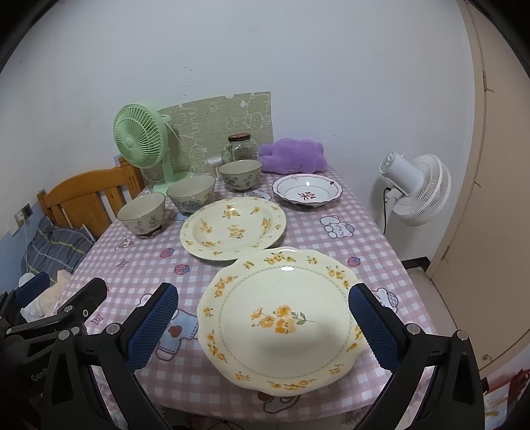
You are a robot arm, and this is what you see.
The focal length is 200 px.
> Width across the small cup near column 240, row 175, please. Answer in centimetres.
10.3
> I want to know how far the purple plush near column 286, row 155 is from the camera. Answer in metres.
0.625
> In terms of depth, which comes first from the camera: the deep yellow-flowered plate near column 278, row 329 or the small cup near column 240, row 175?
deep yellow-flowered plate
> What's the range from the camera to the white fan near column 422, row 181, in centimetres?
53.4
